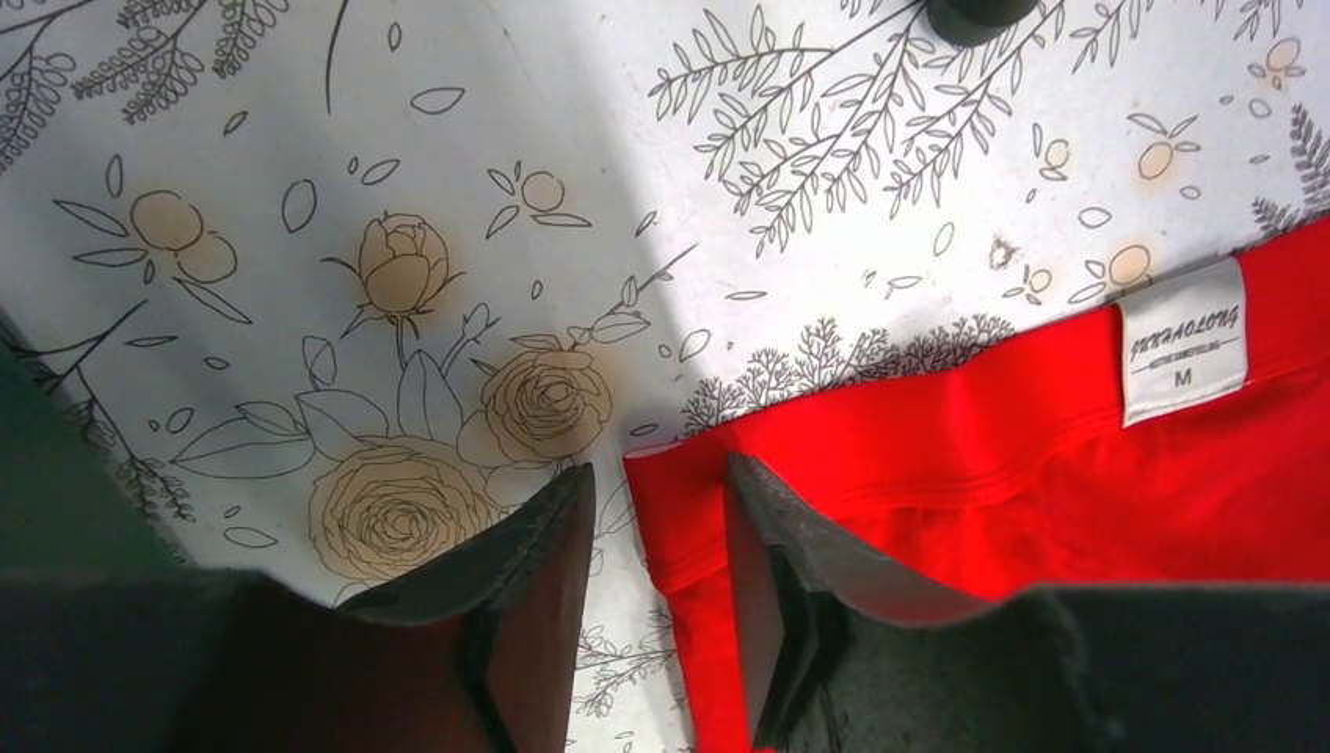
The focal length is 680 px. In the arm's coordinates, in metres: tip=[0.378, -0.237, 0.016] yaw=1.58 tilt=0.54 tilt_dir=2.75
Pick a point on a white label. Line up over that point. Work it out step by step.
White label: pixel (1184, 317)
Going straight down, the gripper lands at: (656, 463)
Error right in the picture ≈ 0.134 m
Error up in the picture ≈ 0.028 m
Picture right, in the arm's axes = (cos(yaw), sin(yaw)) = (cos(1.58), sin(1.58)) = (-0.009, 1.000)
Picture up, in the arm's axes = (-sin(yaw), cos(yaw)) = (-1.000, -0.009)
Move = error right · picture right + error up · picture up = 0.134 · (-0.009, 1.000) + 0.028 · (-1.000, -0.009) = (-0.029, 0.134) m
Target = tip + move = (0.378, -0.237) + (-0.029, 0.134) = (0.349, -0.103) m
Distance to move = √((-0.029)² + 0.134²) = 0.137 m
Lined up before moving (within 0.02 m)? 0.137 ≥ 0.02, so no
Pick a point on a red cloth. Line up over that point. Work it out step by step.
Red cloth: pixel (976, 463)
Going straight down, the gripper lands at: (656, 463)
Error right in the picture ≈ 0.077 m
Error up in the picture ≈ -0.005 m
Picture right, in the arm's axes = (cos(yaw), sin(yaw)) = (cos(1.58), sin(1.58)) = (-0.009, 1.000)
Picture up, in the arm's axes = (-sin(yaw), cos(yaw)) = (-1.000, -0.009)
Move = error right · picture right + error up · picture up = 0.077 · (-0.009, 1.000) + (-0.005) · (-1.000, -0.009) = (0.004, 0.077) m
Target = tip + move = (0.378, -0.237) + (0.004, 0.077) = (0.382, -0.160) m
Distance to move = √(0.004² + 0.077²) = 0.077 m
Lined up before moving (within 0.02 m)? 0.077 ≥ 0.02, so no
